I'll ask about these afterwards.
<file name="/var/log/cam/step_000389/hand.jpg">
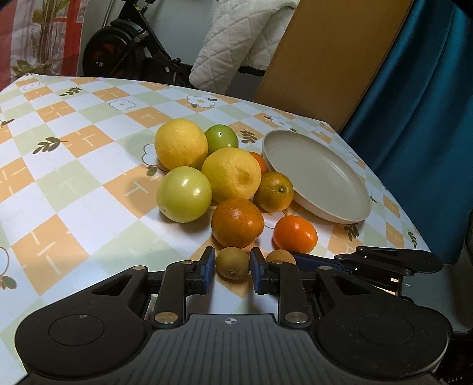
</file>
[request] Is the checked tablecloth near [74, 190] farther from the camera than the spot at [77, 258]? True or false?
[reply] true
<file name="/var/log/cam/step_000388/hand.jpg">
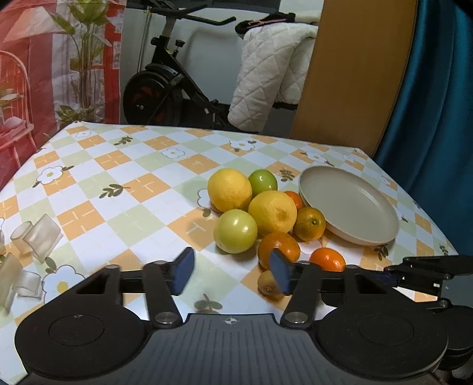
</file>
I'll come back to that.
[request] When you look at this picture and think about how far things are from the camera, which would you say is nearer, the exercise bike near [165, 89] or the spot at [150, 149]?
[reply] the spot at [150, 149]
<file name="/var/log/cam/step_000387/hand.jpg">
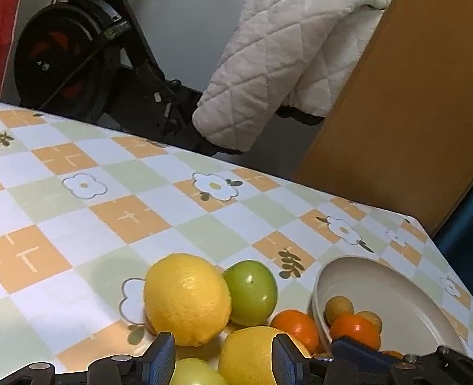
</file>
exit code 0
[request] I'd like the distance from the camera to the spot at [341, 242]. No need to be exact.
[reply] 45 centimetres
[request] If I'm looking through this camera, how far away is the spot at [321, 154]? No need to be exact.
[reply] 70 centimetres
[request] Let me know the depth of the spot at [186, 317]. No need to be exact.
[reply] 20 centimetres
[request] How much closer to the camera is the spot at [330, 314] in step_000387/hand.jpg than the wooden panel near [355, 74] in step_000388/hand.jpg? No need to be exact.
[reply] 23 centimetres
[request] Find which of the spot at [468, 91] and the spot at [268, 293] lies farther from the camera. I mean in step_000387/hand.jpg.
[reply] the spot at [468, 91]
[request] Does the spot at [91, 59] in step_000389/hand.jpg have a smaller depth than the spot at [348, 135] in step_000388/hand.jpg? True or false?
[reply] false
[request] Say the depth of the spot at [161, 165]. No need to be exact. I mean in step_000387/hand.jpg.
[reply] 43 centimetres
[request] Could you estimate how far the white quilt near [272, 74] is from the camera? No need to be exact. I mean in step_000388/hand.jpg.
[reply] 73 centimetres
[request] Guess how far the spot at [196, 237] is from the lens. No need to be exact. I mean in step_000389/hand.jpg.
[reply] 19 centimetres
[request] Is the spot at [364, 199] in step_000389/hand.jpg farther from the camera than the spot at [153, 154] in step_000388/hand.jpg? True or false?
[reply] false
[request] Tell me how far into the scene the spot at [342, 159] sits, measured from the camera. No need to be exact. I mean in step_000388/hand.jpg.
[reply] 52 centimetres
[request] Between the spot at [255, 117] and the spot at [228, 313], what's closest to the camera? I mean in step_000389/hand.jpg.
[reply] the spot at [228, 313]
